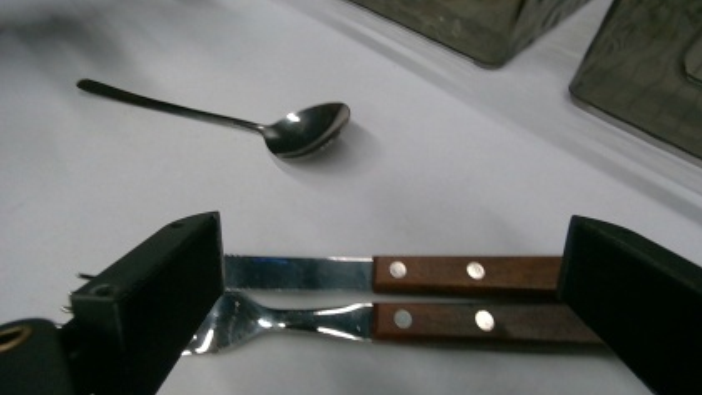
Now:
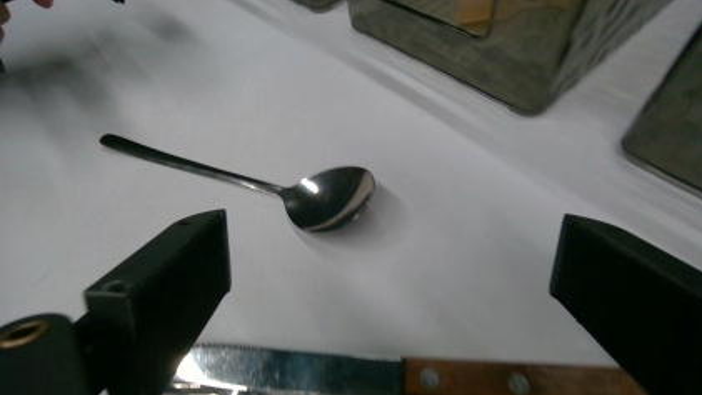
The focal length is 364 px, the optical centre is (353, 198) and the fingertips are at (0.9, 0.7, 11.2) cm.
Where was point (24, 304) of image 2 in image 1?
out of view
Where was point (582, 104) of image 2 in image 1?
[537, 60]
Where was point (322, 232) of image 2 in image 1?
[299, 156]
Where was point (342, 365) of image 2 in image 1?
[318, 266]
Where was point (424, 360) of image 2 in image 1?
[393, 257]
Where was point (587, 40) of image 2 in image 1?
[540, 0]
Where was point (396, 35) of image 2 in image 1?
[371, 0]
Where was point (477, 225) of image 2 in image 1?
[443, 155]
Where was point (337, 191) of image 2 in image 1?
[314, 122]
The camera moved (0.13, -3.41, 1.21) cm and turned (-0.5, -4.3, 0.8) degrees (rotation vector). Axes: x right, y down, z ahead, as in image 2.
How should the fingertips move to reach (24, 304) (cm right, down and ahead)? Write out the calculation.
Match in image 1: out of view, so can't triangulate
Estimated depth ~ 16.7 cm
Right of the camera ~ -15.3 cm
Down from the camera ~ 4.9 cm
From the fingertips = (right, down, depth) - fingertips = (-15.3, 4.9, 16.7) - (0.9, 0.7, 11.2) = (-16.2, 4.2, 5.5) cm
If I closed now, would that point be between the fingertips? no
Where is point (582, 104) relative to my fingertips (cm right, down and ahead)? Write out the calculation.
Match in image 1: (537, 60)
Lens distortion: small
Corrected for the turn = (537, 60) rotated by (0.5, 4.3, -0.8) degrees = (571, 48)
Disparity in y = 48 - 104 = -56 px
Pixels from centre = 48 - 198 = -150 px
Depth = (focal length * move down - pixels from centre * move ahead) / disparity = (364 * (-3.41) - (-150) * 1.21) / (-56) = (-1241.24 - (-181.5)) / (-56) = -1059.74 / (-56) = 18.9 cm
Right of the camera ~ 12.1 cm
Down from the camera ~ -5.0 cm
From the fingertips = (right, down, depth) - fingertips = (12.1, -5.0, 18.9) - (0.9, 0.7, 11.2) = (11.2, -5.7, 7.7) cm
If I closed now, would that point be between the fingertips? no
